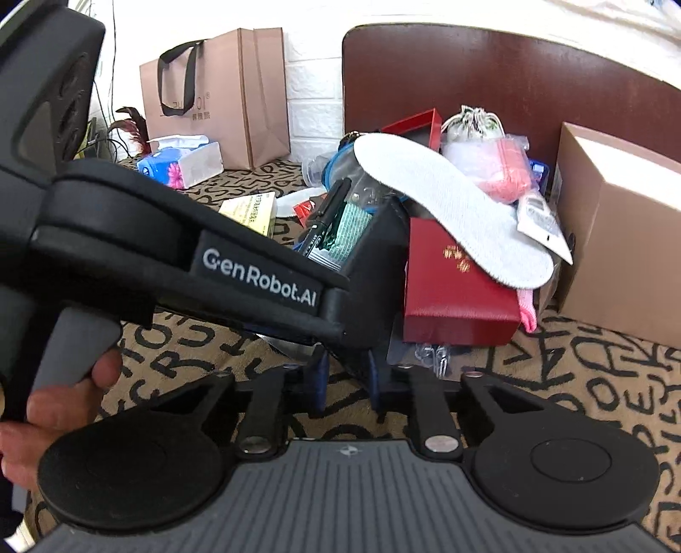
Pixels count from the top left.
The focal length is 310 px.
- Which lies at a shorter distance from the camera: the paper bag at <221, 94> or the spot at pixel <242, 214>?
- the spot at pixel <242, 214>
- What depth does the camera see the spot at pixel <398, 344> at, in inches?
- 7.5 in
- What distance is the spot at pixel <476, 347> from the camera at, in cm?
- 19.4 cm
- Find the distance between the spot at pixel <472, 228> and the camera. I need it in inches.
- 7.8 in
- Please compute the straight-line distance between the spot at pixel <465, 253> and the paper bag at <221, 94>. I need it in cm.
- 47.7 cm
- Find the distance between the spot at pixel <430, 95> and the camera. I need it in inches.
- 15.8 in
